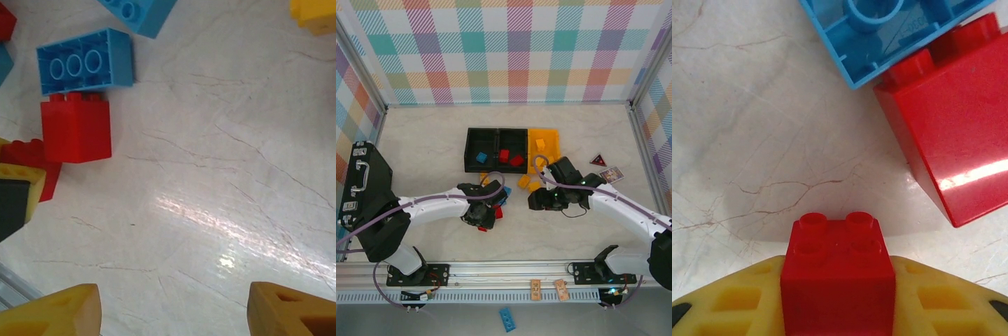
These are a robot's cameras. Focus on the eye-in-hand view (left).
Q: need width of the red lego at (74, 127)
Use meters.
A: 0.044 m, roughly.
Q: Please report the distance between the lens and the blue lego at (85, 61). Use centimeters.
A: Estimated at 19.3 cm.
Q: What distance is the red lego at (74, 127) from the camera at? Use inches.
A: Depth: 7.7 in.
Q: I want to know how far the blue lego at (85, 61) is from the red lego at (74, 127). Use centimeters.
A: Best guess: 4.0 cm.
